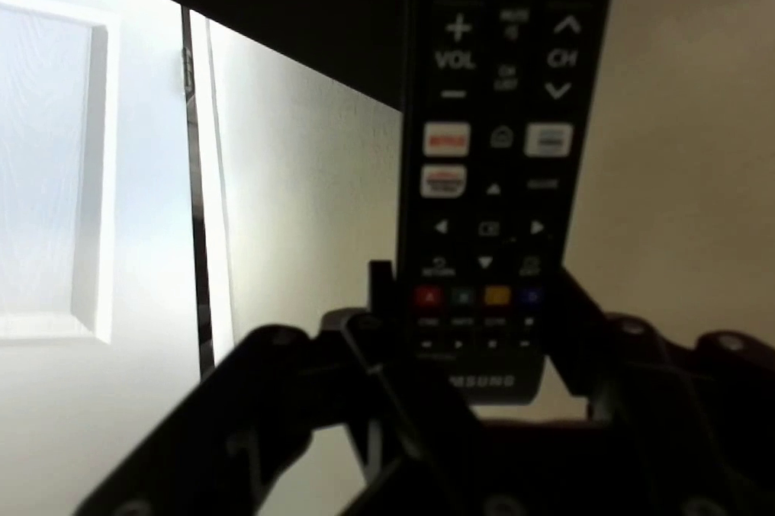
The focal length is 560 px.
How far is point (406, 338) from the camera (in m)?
0.156
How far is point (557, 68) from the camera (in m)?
0.127
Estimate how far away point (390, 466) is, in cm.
8.8
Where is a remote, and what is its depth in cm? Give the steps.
Position in the image: (496, 165)
Edges: (400, 178), (574, 187)
Size in pixels = sqrt((574 - 400)**2 + (187 - 178)**2) = 174 px
True size ~ 4.3 cm
Distance = focal length * true size / size in pixels = 560 * 4.3 / 174 = 13.8 cm
